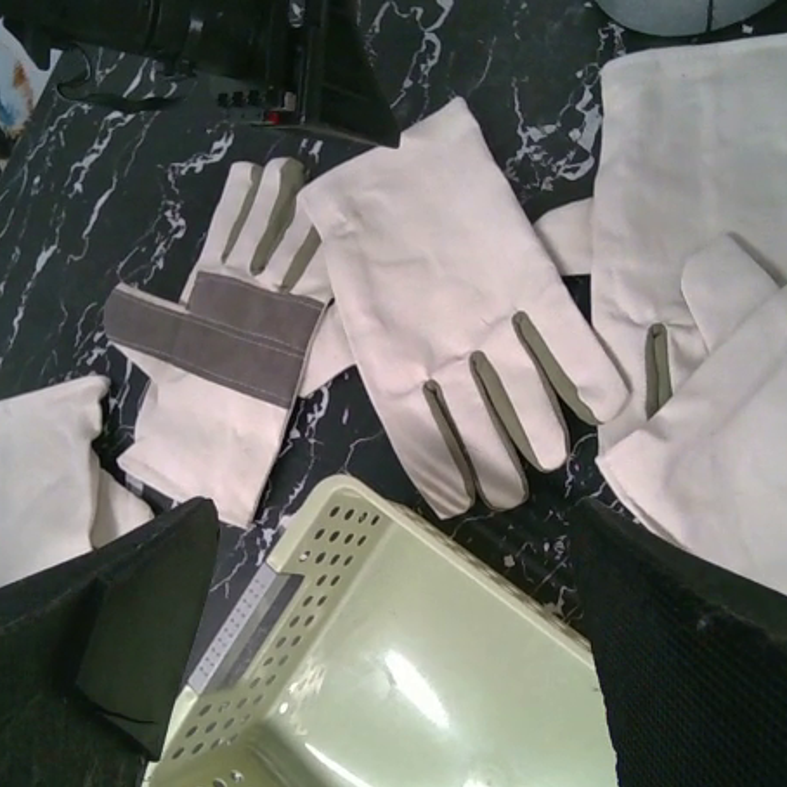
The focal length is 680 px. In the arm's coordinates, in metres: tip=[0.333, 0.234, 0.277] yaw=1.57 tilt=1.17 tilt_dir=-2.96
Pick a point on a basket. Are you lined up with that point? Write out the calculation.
Basket: at (409, 697)
Spot straight below the gripper: (576, 570)
Gap right in the image ≈ -0.102 m
Gap up in the image ≈ -0.071 m
Image right, in the arm's axes = (cos(yaw), sin(yaw)) = (cos(1.57), sin(1.57)) = (0.001, 1.000)
Image up, in the arm's axes = (-sin(yaw), cos(yaw)) = (-1.000, 0.001)
Move = gap right × image right + gap up × image up = -0.102 × (0.001, 1.000) + (-0.071) × (-1.000, 0.001) = (0.071, -0.102) m
New position = tip + move = (0.333, 0.234) + (0.071, -0.102) = (0.404, 0.132) m
Distance to move = √(0.071² + (-0.102)²) = 0.124 m
Lined up (within 0.02 m)? 0.124 ≥ 0.02, so no
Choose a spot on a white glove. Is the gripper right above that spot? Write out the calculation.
White glove: at (467, 330)
Spot straight below the gripper: (576, 570)
Gap right in the image ≈ -0.056 m
Gap up in the image ≈ 0.147 m
Image right, in the arm's axes = (cos(yaw), sin(yaw)) = (cos(1.57), sin(1.57)) = (0.001, 1.000)
Image up, in the arm's axes = (-sin(yaw), cos(yaw)) = (-1.000, 0.001)
Move = gap right × image right + gap up × image up = -0.056 × (0.001, 1.000) + 0.147 × (-1.000, 0.001) = (-0.147, -0.056) m
New position = tip + move = (0.333, 0.234) + (-0.147, -0.056) = (0.186, 0.178) m
Distance to move = √((-0.147)² + (-0.056)²) = 0.157 m
Lined up (within 0.02 m)? 0.157 ≥ 0.02, so no
